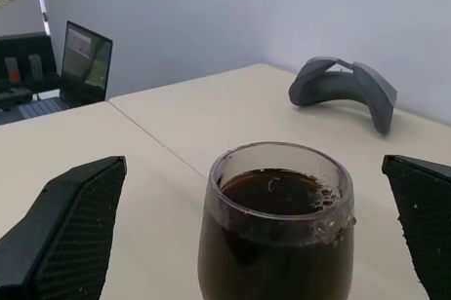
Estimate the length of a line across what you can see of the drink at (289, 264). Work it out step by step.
Actual size ≈ 6.5 cm
Opposite edges: (199, 256), (350, 270)
Apparent size = sqrt((350 - 199)^2 + (270 - 256)^2) = 152 px
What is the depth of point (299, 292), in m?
0.15
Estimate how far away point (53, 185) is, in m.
0.08
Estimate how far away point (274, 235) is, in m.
0.14
